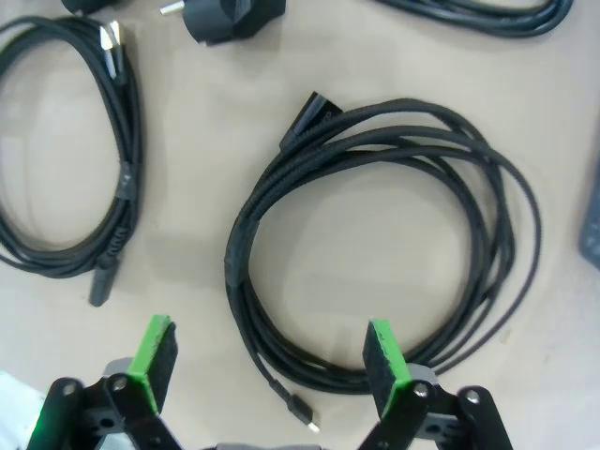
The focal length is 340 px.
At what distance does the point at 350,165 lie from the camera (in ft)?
0.485

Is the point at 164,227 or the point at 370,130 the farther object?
the point at 164,227

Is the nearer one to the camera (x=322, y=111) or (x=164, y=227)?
(x=322, y=111)

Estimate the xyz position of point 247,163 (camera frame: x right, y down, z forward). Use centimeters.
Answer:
(-2.6, -3.4, 16.5)

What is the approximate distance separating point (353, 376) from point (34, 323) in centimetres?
26.3

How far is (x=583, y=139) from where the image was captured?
145 mm

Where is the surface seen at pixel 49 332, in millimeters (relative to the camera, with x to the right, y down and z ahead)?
(-210, 83, 223)

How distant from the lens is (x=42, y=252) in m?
0.179

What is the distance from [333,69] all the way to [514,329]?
19.6cm

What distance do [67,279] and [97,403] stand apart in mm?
152

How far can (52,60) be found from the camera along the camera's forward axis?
0.146 meters

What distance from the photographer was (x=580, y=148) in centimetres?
14.7

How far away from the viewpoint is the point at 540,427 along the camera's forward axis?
23.6 cm

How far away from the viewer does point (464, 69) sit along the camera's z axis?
0.141 m

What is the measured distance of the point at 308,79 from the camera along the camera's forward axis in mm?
149

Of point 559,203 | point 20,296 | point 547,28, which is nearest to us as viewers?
point 547,28

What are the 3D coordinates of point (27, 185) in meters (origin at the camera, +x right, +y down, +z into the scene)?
(-0.183, -0.032, 0.176)

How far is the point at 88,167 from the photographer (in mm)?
170

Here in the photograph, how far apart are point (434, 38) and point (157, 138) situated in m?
0.148

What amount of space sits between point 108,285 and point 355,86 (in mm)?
175

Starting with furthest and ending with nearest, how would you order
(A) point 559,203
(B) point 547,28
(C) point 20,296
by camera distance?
(C) point 20,296, (A) point 559,203, (B) point 547,28

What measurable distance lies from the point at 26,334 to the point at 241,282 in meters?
0.234

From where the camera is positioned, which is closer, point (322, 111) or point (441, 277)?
point (322, 111)
